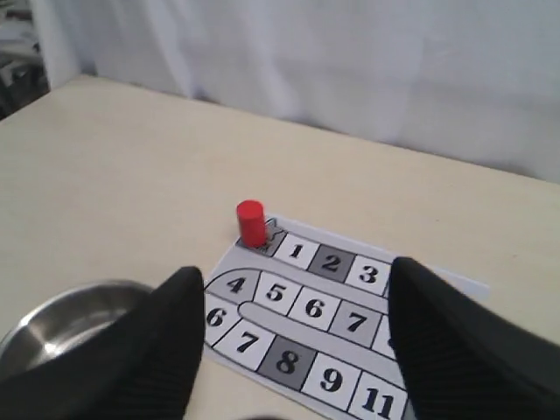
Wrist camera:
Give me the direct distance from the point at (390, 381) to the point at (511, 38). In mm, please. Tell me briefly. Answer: About 421 mm, straight-line.
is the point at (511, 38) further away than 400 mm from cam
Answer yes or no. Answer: Yes
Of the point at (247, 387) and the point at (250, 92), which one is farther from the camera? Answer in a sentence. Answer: The point at (250, 92) is deeper.
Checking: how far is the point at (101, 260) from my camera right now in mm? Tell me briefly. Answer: Approximately 544 mm.
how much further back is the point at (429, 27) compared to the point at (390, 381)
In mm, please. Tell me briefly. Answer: 142 mm farther.
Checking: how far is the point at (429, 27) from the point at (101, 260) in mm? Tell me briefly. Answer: Somewhere around 512 mm.
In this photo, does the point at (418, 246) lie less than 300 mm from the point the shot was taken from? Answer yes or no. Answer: No
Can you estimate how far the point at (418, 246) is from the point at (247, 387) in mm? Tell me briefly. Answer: Close to 268 mm.
